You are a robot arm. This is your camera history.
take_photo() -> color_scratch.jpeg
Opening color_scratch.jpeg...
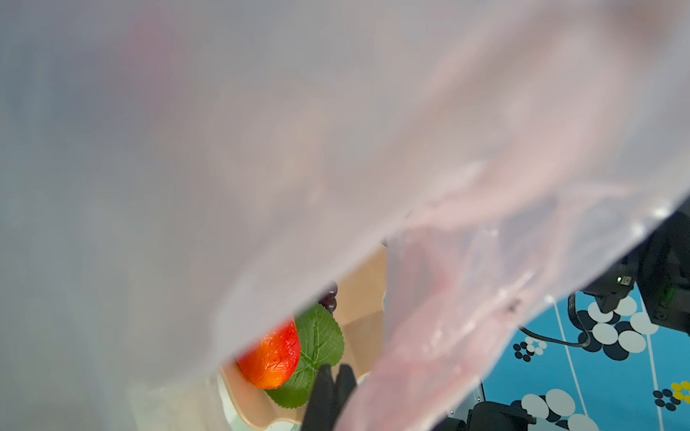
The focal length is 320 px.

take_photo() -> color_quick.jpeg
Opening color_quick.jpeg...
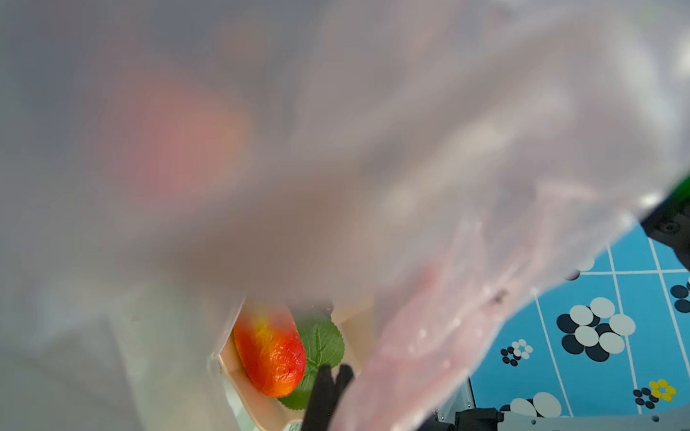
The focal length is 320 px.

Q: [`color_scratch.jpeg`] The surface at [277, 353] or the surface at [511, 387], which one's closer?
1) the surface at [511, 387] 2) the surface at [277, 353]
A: 2)
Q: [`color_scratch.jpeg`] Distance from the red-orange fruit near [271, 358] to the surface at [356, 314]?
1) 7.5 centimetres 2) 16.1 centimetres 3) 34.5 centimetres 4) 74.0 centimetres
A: 2)
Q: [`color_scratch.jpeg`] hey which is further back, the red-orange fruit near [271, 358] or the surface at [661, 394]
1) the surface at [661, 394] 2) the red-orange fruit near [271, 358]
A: 1)
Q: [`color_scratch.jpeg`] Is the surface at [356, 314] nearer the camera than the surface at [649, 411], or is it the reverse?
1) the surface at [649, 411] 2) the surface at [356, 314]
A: 2)
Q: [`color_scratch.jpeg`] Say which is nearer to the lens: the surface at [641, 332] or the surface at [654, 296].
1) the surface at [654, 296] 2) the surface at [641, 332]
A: 1)
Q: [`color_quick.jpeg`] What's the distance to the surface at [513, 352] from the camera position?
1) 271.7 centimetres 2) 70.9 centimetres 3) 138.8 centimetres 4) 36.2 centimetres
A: 2)
